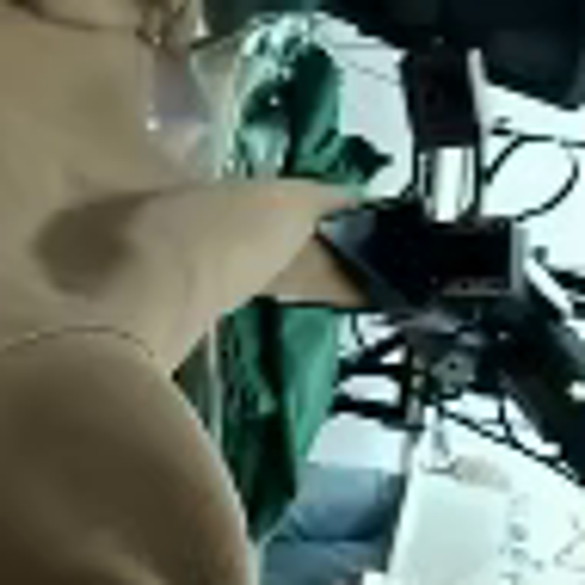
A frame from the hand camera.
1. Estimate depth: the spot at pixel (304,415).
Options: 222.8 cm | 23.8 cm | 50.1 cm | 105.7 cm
105.7 cm
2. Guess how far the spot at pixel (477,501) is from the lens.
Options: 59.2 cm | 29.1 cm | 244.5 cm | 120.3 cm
244.5 cm
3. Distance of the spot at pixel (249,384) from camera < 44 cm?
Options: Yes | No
No
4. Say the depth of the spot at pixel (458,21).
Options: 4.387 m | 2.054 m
2.054 m
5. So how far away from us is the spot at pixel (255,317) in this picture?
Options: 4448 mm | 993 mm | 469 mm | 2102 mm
993 mm
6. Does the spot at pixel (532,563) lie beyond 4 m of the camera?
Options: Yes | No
No
